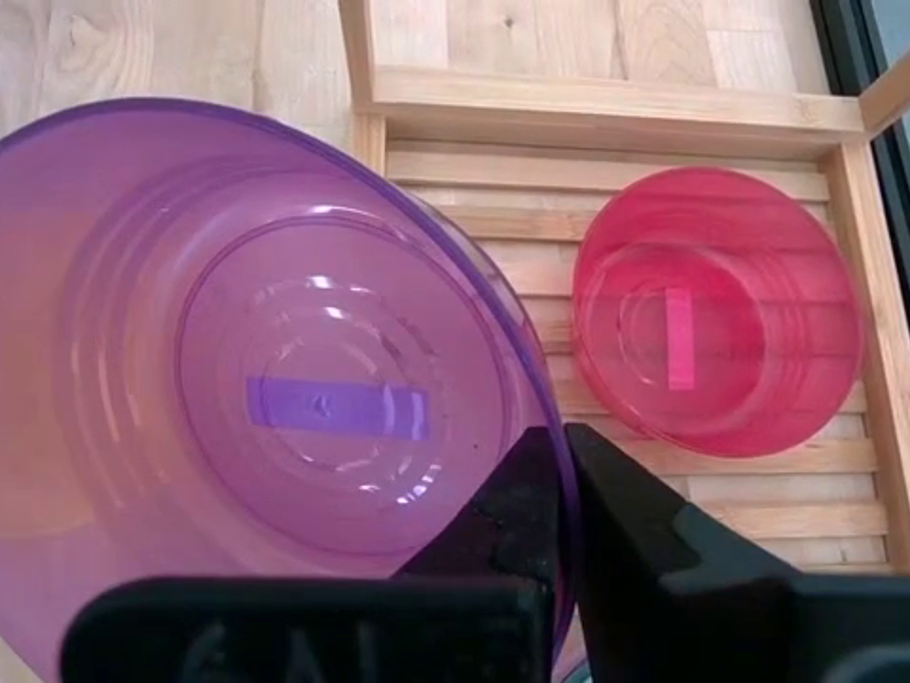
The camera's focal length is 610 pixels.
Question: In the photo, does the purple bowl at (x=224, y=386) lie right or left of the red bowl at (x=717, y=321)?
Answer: Left

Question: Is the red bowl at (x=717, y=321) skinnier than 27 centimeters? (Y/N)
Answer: Y

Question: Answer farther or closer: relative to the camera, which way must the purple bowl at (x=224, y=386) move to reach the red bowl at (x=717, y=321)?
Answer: Farther

